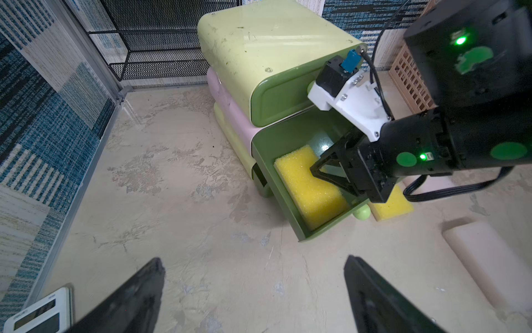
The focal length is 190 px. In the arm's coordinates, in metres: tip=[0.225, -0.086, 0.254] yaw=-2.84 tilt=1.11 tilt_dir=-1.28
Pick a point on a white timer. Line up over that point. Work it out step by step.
White timer: pixel (40, 314)
Going straight down, the gripper lands at: (255, 296)
Offset right in the image ~ -0.310 m
Offset up in the image ~ -0.021 m
Image right, in the arm's axes = (cos(yaw), sin(yaw)) = (cos(-2.84), sin(-2.84)) = (-0.955, -0.297)
Image up, in the arm's axes = (-sin(yaw), cos(yaw)) = (0.297, -0.955)
Move = offset right * image right + offset up * image up = -0.310 * (-0.955, -0.297) + (-0.021) * (0.297, -0.955) = (0.290, 0.112) m
Goal = tip + move = (0.225, -0.086) + (0.290, 0.112) = (0.515, 0.026) m
Length of the move = sqrt(0.290**2 + 0.112**2) = 0.311 m
Lined up already (within 0.02 m)? 0.311 >= 0.02, so no
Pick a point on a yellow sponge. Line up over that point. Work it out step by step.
Yellow sponge: pixel (302, 187)
Going straight down, the gripper lands at: (255, 296)
Offset right in the image ~ 0.071 m
Offset up in the image ~ 0.126 m
Image right, in the arm's axes = (cos(yaw), sin(yaw)) = (cos(-2.84), sin(-2.84)) = (-0.955, -0.297)
Image up, in the arm's axes = (-sin(yaw), cos(yaw)) = (0.297, -0.955)
Move = offset right * image right + offset up * image up = 0.071 * (-0.955, -0.297) + 0.126 * (0.297, -0.955) = (-0.030, -0.141) m
Goal = tip + move = (0.225, -0.086) + (-0.030, -0.141) = (0.195, -0.227) m
Length of the move = sqrt((-0.030)**2 + (-0.141)**2) = 0.144 m
Lined up already (within 0.02 m)? 0.144 >= 0.02, so no
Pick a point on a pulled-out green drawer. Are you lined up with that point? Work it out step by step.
Pulled-out green drawer: pixel (325, 227)
Going straight down, the gripper lands at: (255, 296)
Offset right in the image ~ 0.087 m
Offset up in the image ~ 0.062 m
Image right, in the arm's axes = (cos(yaw), sin(yaw)) = (cos(-2.84), sin(-2.84)) = (-0.955, -0.297)
Image up, in the arm's axes = (-sin(yaw), cos(yaw)) = (0.297, -0.955)
Move = offset right * image right + offset up * image up = 0.087 * (-0.955, -0.297) + 0.062 * (0.297, -0.955) = (-0.065, -0.085) m
Goal = tip + move = (0.225, -0.086) + (-0.065, -0.085) = (0.160, -0.171) m
Length of the move = sqrt((-0.065)**2 + (-0.085)**2) = 0.107 m
Lined up (within 0.02 m)? 0.107 >= 0.02, so no
